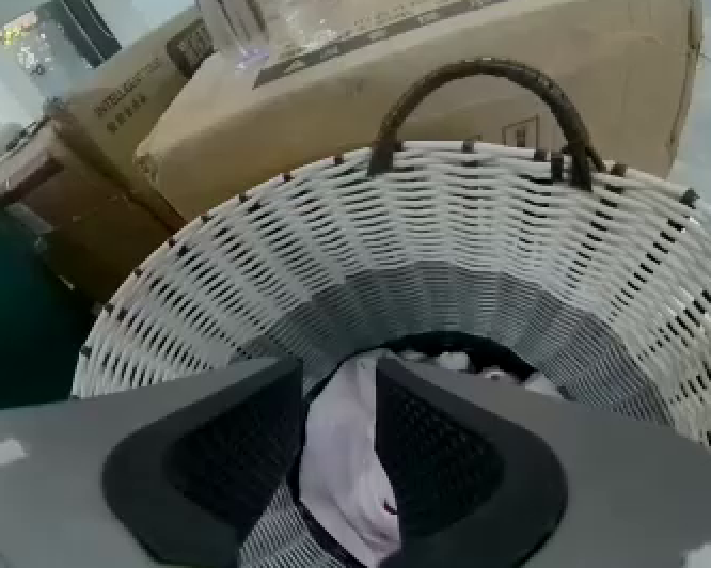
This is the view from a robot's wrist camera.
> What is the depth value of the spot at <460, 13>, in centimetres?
about 19.0 centimetres
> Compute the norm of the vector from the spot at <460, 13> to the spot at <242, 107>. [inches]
about 7.6 inches
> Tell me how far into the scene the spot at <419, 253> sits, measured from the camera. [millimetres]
about 275 millimetres
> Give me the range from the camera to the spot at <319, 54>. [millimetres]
about 235 millimetres
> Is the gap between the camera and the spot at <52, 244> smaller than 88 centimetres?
yep
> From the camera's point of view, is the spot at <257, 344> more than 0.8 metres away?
nope
